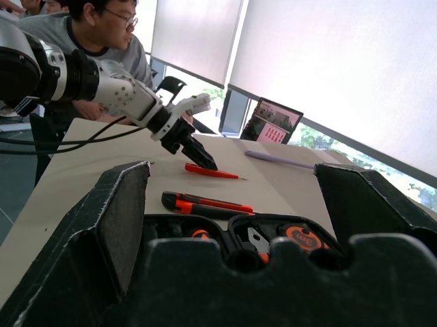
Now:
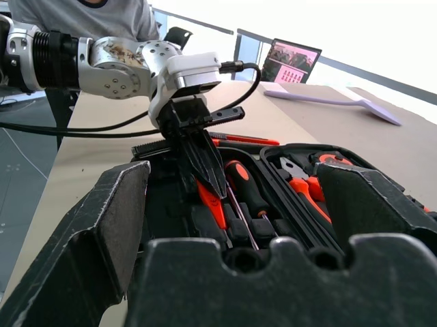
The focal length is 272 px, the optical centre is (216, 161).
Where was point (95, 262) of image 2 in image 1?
on the gripper
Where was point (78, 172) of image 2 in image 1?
[41, 233]
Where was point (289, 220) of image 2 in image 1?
hidden
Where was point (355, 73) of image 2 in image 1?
[333, 137]
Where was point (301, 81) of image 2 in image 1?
[282, 141]
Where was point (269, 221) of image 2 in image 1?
hidden
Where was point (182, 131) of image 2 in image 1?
moved
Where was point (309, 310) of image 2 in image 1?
on the gripper
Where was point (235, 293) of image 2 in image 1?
on the gripper
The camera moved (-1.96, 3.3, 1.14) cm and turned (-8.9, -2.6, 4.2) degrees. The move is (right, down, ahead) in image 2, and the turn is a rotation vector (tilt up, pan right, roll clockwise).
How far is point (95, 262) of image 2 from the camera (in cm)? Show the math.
In image 1: it moves with the camera, so can't triangulate
Estimated depth: about 6.1 cm
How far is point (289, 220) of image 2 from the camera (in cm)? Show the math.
In image 1: hidden, so can't triangulate
Estimated depth: about 24.6 cm
